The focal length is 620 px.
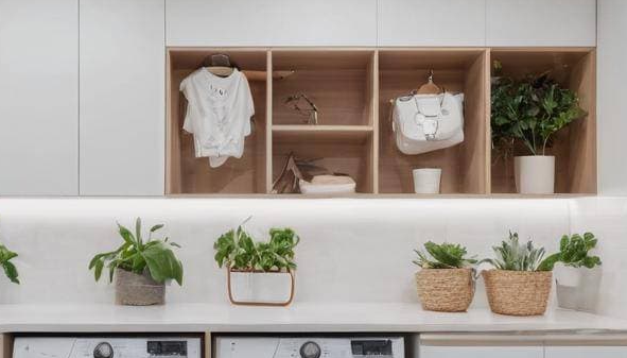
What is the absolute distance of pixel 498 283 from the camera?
2.56m

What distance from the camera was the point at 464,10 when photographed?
2.80 m

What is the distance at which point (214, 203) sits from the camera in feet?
9.27

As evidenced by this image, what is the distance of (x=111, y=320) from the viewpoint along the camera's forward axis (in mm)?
2050

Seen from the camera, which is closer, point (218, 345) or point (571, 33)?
point (218, 345)

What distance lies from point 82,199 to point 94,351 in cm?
91

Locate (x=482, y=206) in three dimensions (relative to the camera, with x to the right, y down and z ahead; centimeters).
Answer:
(74, 14, 299)

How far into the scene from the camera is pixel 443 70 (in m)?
3.06

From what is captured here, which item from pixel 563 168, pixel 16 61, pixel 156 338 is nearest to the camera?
pixel 156 338

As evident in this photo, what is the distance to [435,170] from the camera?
2760mm

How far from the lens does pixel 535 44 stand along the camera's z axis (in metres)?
2.83

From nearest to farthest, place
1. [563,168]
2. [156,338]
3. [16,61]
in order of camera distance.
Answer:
[156,338]
[16,61]
[563,168]

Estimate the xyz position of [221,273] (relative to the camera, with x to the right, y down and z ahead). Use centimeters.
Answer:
(-43, 44, 281)

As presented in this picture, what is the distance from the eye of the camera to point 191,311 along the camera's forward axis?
238cm

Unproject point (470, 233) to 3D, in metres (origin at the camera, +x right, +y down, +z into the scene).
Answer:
(0.69, 0.26, 2.98)

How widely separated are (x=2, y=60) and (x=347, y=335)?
5.81 ft

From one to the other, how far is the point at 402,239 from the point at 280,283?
0.67 metres

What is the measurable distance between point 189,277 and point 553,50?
1812 millimetres

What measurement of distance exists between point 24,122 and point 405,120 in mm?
1593

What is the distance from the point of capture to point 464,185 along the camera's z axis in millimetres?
2956

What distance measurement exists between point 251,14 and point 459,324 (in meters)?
1.47

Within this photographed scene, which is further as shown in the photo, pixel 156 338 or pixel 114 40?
pixel 114 40

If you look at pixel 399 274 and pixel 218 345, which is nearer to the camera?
pixel 218 345
